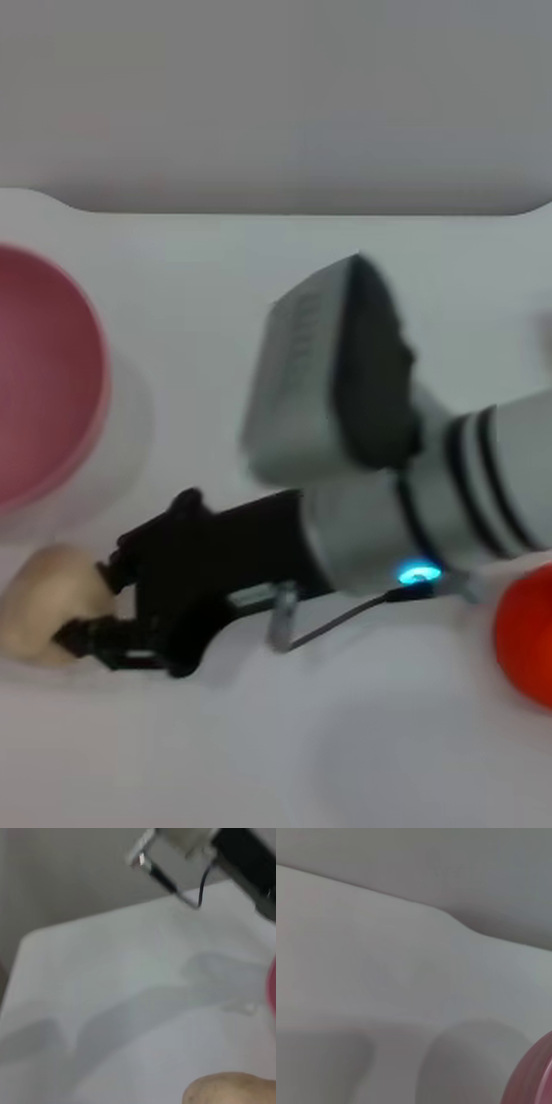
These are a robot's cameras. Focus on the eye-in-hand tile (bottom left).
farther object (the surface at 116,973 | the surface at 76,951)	the surface at 76,951
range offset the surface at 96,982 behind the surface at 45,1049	7.6 centimetres
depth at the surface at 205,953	45.0 centimetres
